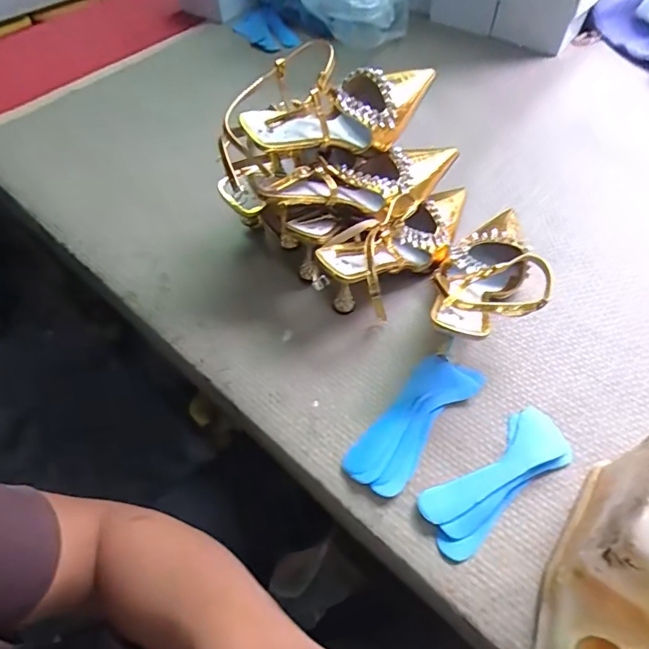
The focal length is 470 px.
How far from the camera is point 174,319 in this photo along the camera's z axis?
56.0cm

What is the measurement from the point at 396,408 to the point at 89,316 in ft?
3.743

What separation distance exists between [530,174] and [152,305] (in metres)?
0.542

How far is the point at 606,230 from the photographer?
62.1cm

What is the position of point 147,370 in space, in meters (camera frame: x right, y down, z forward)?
(-0.535, 0.139, 1.419)

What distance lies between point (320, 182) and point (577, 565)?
1.428ft

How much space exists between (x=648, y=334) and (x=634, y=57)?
606 mm

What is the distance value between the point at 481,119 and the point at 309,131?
31.9cm

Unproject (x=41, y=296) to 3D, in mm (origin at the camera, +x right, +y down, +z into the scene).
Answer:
(-774, -77, 1285)

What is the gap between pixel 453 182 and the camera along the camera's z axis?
617 millimetres

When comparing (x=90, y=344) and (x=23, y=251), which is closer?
(x=23, y=251)

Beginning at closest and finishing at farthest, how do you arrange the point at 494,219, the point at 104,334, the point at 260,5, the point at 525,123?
1. the point at 494,219
2. the point at 525,123
3. the point at 260,5
4. the point at 104,334

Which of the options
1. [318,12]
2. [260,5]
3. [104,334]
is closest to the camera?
[318,12]

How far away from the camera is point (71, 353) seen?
55.68 inches

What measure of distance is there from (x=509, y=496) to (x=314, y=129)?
16.40 inches

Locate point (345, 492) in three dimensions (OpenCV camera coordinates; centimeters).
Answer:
(2.0, 15.4, 43.1)

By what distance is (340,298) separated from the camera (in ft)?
1.779

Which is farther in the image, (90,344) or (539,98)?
(90,344)

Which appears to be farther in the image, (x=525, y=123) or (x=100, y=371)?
(x=100, y=371)

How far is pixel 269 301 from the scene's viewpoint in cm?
57.5

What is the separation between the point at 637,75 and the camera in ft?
2.650

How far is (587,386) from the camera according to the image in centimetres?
49.0

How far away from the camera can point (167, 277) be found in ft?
1.994
